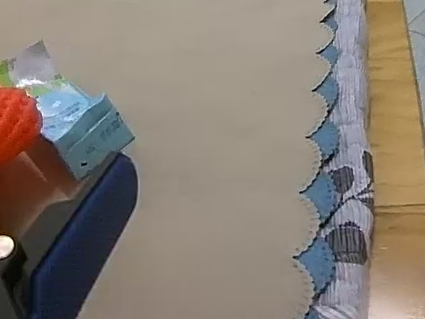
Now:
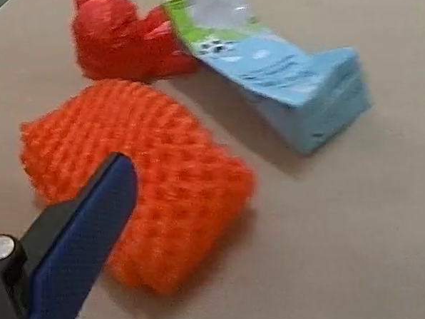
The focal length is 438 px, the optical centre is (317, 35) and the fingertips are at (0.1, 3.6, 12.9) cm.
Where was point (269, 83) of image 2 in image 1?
[52, 126]
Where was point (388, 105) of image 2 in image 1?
[148, 138]
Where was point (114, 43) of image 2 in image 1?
out of view
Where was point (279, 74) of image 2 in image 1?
[65, 118]
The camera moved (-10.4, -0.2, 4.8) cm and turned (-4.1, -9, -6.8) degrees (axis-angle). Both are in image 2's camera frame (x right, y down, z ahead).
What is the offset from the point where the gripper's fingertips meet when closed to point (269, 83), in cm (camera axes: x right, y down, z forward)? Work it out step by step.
Match in image 1: (52, 126)
Lens distortion: too large to triangulate
Depth ~ 19.5 cm
Right of the camera = (x - centre x) * depth / focal length = (269 - 317) * 19.5 / 438 = -2.1 cm
Down from the camera = (y - centre y) * depth / focal length = (83 - 35) * 19.5 / 438 = 2.1 cm
Offset = (right, down, depth) - fingertips = (-2.1, 2.1, 19.5) - (0.1, 3.6, 12.9) = (-2.2, -1.5, 6.6) cm
Between the fingers? no
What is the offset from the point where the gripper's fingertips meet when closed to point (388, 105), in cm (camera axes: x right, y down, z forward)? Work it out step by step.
Match in image 1: (148, 138)
Lens distortion: too large to triangulate
Depth ~ 21.5 cm
Right of the camera = (x - centre x) * depth / focal length = (388 - 317) * 21.5 / 438 = 3.5 cm
Down from the camera = (y - centre y) * depth / focal length = (105 - 35) * 21.5 / 438 = 3.4 cm
Offset = (right, down, depth) - fingertips = (3.5, 3.4, 21.5) - (0.1, 3.6, 12.9) = (3.4, -0.2, 8.6) cm
Between the fingers? no
